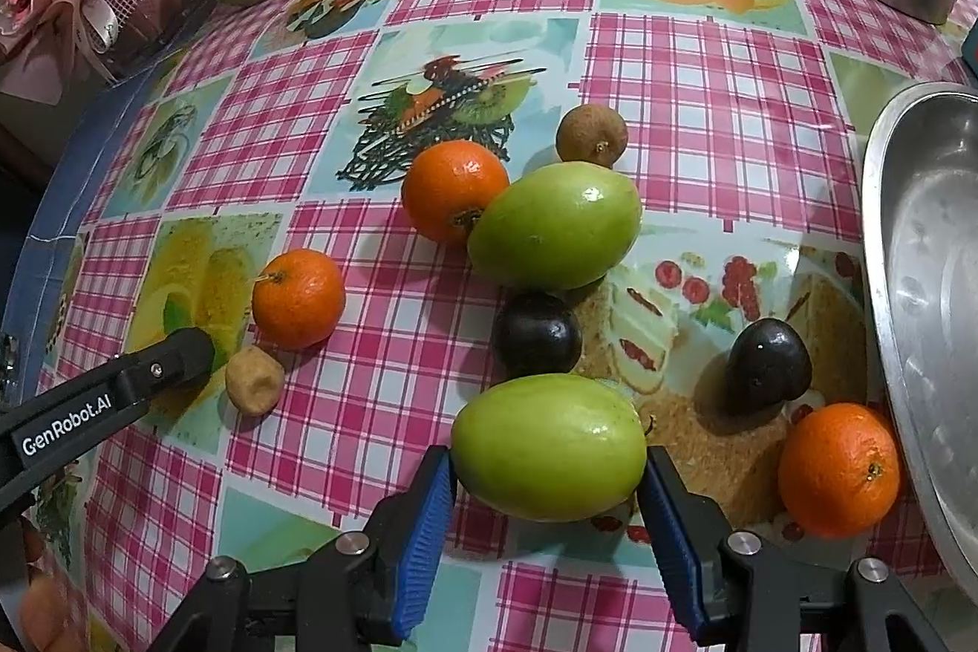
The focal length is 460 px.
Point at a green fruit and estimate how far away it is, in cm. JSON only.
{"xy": [550, 445], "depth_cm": 10.3}
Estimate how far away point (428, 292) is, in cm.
16.1
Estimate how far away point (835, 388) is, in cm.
13.2
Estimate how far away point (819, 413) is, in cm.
11.1
